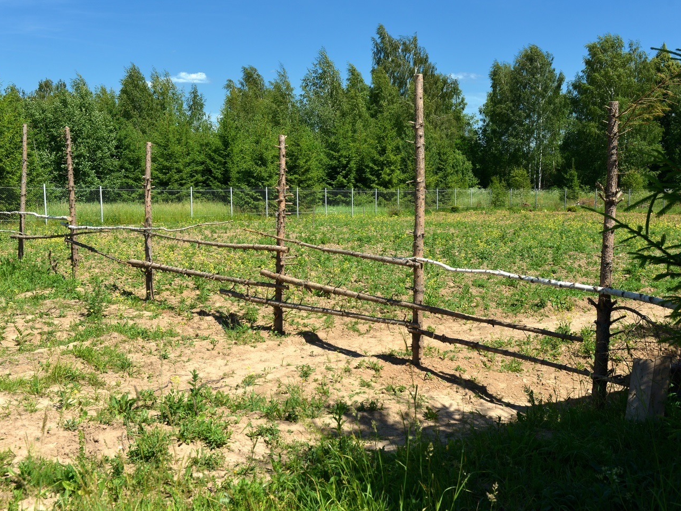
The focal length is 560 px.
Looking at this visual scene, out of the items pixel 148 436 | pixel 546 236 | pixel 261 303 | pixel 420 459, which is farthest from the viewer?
pixel 546 236

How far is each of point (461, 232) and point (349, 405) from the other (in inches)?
522

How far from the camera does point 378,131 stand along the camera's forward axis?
1368 inches

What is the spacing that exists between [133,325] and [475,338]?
14.9 ft

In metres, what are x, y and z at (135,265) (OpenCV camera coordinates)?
(-3.26, 0.15, 8.79)

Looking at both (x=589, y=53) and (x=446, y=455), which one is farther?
(x=589, y=53)

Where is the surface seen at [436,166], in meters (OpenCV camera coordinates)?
(6.91, -6.46, 40.21)

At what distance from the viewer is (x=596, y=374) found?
192 inches

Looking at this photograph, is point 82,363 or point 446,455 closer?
point 446,455

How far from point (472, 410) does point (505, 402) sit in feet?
2.38

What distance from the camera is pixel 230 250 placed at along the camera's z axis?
13897mm

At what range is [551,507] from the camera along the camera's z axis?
3.02 meters

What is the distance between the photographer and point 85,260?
1143cm

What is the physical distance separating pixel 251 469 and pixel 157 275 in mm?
7170

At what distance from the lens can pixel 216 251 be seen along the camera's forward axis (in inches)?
535

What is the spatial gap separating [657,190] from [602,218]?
25620 millimetres

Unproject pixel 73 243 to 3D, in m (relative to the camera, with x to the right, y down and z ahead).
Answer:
(-4.75, -0.21, 9.82)

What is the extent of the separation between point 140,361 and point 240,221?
1657 cm

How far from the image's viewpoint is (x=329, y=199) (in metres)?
29.5

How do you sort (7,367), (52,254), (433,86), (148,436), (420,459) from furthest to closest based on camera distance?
(433,86), (52,254), (7,367), (148,436), (420,459)

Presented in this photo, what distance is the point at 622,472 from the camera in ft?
10.6

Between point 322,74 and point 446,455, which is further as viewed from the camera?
point 322,74

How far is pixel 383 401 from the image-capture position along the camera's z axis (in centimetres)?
547
